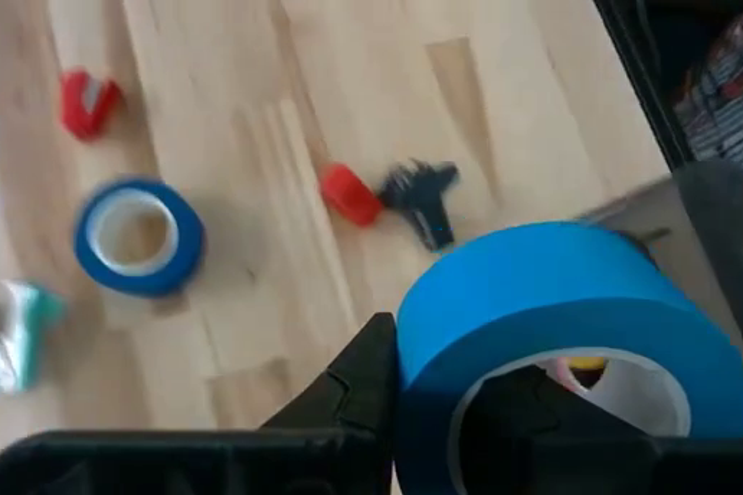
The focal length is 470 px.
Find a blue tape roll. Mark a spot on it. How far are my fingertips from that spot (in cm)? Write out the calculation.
Where the fingertips would meet: pixel (419, 344), depth ≈ 11.0 cm
Blue tape roll: pixel (144, 281), depth ≈ 23.8 cm
Ahead = object depth - fingertip depth = 23.8 - 11.0 = 12.8 cm
Right of the fingertips ≈ -12.9 cm
Down from the fingertips ≈ -0.9 cm
Distance = √(ahead² + right² + down²) = √(12.8² + (-12.9)² + (-0.9)²) = 18.2 cm
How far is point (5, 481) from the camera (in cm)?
3.5
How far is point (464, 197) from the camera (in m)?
0.29
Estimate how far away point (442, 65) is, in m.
0.31
